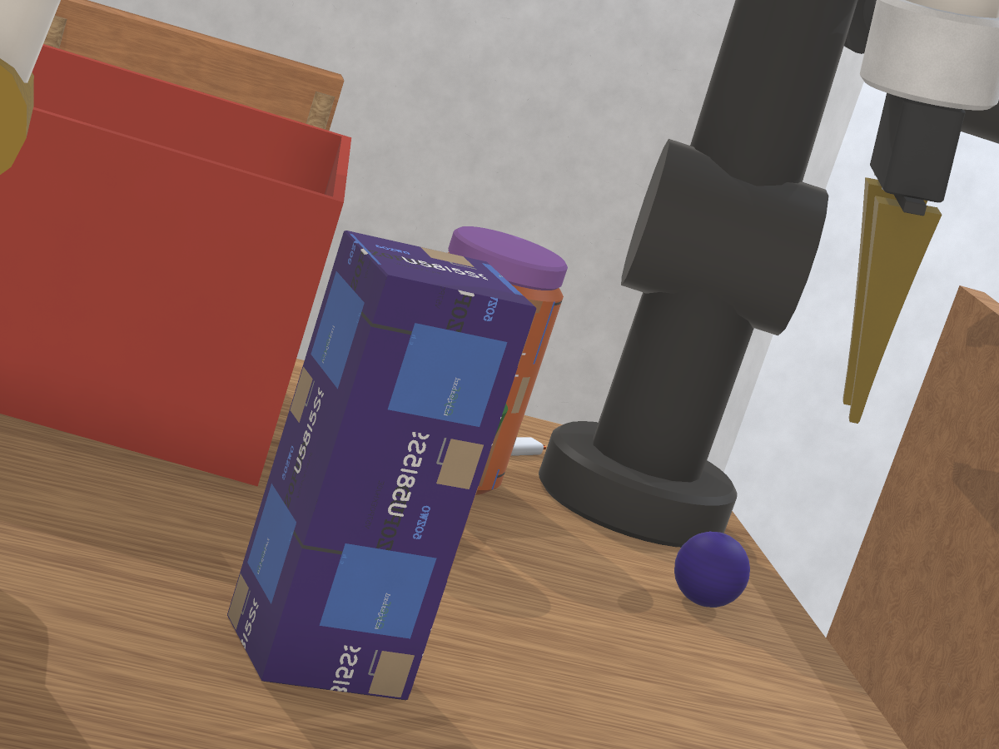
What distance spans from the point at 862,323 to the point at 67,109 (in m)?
0.529

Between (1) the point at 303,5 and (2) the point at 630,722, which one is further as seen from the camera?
(1) the point at 303,5

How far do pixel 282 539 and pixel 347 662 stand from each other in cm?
6.4

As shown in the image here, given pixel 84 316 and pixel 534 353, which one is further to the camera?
pixel 534 353

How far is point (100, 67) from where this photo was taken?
4.630 ft

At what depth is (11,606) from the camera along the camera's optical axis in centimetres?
103.3

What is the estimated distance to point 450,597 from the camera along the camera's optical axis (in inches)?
47.83

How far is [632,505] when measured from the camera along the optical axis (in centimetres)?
140.2

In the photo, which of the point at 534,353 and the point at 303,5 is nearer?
the point at 534,353

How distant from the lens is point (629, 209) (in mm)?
4711

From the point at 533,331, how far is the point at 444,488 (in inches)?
13.21

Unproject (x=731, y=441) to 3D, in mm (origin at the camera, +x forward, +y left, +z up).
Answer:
(2608, -264, -76)

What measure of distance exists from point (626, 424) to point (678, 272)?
0.345 feet

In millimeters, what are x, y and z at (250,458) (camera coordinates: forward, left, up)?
(1282, 139, -47)

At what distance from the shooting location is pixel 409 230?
4667 mm

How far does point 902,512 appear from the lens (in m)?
1.637

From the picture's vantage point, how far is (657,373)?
1.409 metres
